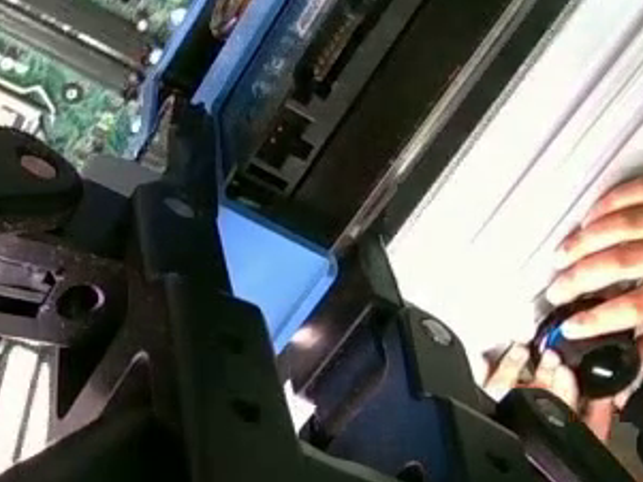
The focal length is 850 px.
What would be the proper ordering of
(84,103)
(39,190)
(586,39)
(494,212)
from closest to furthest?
(39,190), (84,103), (586,39), (494,212)

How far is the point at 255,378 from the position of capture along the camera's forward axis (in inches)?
3.43

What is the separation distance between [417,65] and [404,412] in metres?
0.054

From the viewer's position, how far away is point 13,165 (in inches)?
3.91

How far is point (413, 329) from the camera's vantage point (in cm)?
12.4

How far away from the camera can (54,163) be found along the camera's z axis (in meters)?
0.106

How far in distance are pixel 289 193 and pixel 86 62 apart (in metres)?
0.320

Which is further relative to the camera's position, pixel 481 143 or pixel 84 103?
pixel 481 143

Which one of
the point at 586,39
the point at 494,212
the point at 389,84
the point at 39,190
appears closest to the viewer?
the point at 39,190

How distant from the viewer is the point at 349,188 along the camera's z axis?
0.140 m

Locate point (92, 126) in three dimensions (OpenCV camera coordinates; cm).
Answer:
(-12.4, -6.2, 44.9)

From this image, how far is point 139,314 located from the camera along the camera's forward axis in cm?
9.6

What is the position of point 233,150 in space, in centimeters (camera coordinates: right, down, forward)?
(-1.5, -1.5, 14.3)

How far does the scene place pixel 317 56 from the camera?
0.132 m

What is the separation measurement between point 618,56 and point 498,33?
15.37 inches

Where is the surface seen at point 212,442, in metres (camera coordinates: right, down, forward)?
(-0.010, 0.018, 0.076)

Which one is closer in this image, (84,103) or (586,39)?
(84,103)

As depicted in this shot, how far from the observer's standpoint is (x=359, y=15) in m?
0.130

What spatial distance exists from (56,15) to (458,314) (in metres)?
0.312

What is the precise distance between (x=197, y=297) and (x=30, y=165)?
2.9 cm

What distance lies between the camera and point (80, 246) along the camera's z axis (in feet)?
0.340

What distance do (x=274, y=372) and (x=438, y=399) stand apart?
27 millimetres
